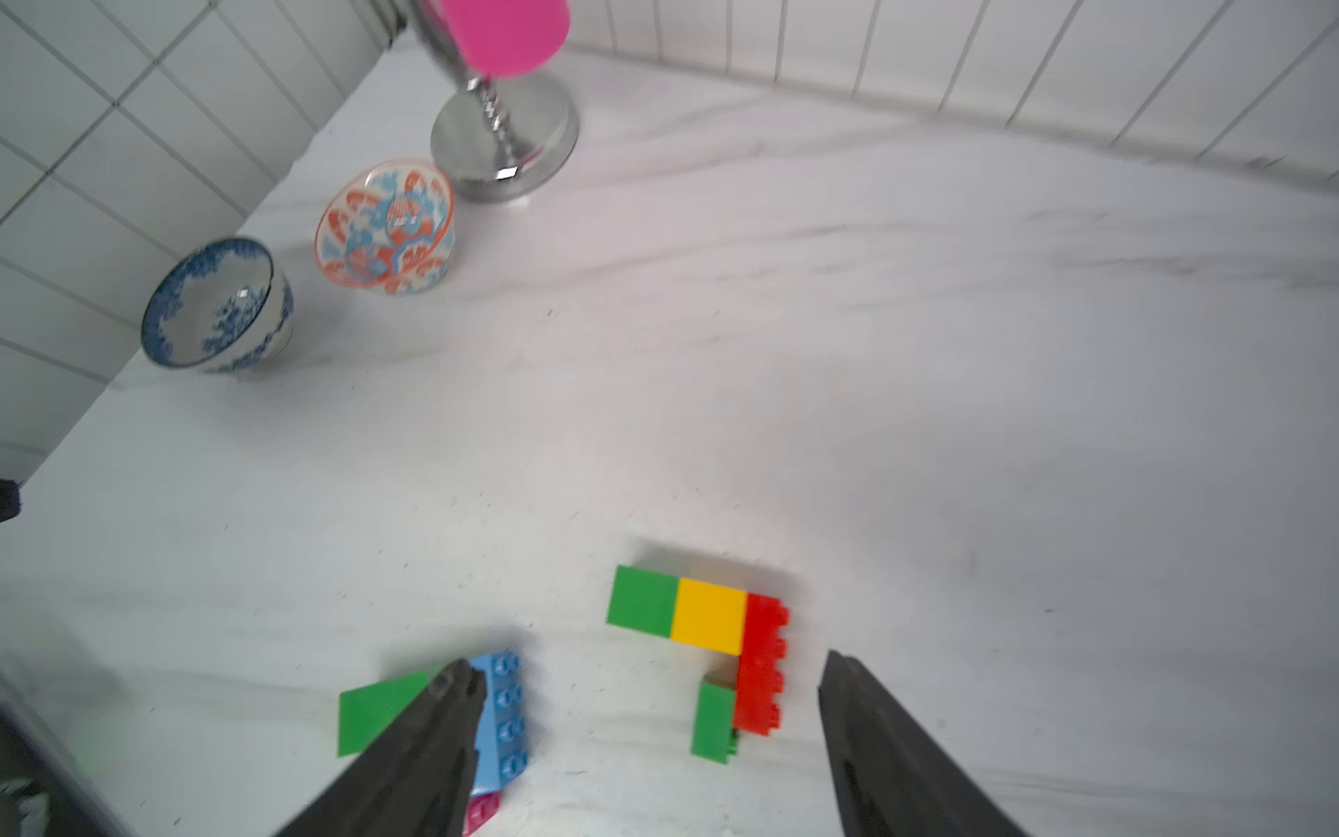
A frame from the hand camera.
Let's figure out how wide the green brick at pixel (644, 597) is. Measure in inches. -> 1.5 inches
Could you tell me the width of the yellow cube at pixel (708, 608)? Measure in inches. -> 1.5 inches
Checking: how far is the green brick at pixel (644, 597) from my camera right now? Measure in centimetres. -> 27.2 centimetres
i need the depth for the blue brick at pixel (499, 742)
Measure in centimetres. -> 25.9 centimetres
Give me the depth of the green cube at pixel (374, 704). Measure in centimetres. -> 27.2 centimetres
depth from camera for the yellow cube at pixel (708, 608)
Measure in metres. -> 0.265 metres
